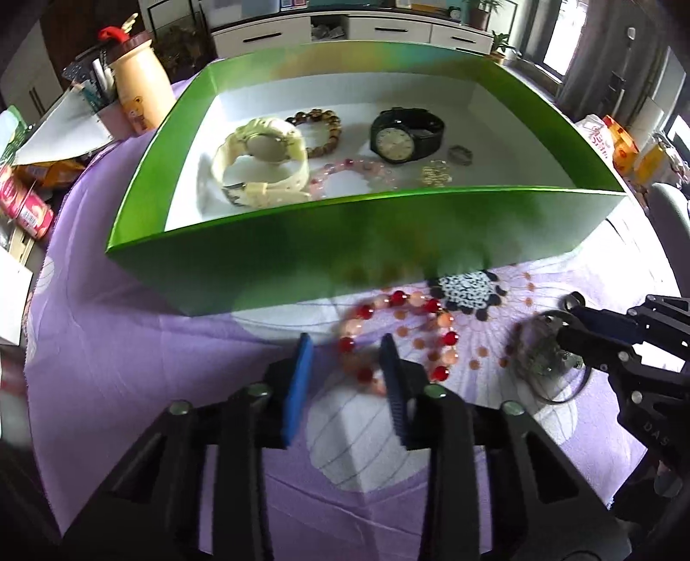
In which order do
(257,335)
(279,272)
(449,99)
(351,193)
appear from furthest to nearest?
(449,99) → (351,193) → (257,335) → (279,272)

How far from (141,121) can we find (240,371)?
334mm

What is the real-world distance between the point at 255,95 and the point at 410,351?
0.25 metres

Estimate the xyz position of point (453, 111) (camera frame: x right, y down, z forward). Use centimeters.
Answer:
(11.7, -17.6, 23.1)

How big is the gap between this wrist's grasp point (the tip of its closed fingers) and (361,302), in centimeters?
2.3

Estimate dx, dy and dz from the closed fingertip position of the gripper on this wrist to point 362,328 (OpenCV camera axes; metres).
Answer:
(0.009, -0.007, 0.000)

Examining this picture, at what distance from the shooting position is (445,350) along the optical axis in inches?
4.98

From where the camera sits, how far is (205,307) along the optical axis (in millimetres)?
123

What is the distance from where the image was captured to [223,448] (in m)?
0.05

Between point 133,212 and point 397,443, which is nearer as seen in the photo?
point 133,212

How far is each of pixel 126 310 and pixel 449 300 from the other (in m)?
0.20

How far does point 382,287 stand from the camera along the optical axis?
0.453 ft

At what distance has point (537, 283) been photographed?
14.2cm

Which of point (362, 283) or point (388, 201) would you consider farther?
point (362, 283)

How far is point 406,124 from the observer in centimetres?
20.5

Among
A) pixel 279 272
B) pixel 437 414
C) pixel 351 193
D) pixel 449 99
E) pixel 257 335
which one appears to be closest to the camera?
pixel 437 414

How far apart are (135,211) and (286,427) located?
0.345 ft

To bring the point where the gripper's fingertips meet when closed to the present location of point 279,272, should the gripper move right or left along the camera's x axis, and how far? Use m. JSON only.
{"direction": "left", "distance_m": 0.026}

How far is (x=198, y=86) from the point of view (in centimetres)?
14.5

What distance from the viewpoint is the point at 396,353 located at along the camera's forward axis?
10.2 centimetres

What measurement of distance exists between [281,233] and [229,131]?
0.20 meters

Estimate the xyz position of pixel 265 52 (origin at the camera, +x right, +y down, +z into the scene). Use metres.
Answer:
(-0.070, -0.192, 0.163)

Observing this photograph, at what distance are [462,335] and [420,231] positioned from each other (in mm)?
70

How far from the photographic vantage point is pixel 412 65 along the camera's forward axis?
19.3 cm

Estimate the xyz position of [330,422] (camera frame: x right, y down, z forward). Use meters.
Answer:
(-0.007, 0.070, 0.111)

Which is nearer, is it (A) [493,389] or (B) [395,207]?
(B) [395,207]

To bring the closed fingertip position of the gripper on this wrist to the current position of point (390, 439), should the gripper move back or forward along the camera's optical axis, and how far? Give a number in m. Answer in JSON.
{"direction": "back", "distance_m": 0.023}
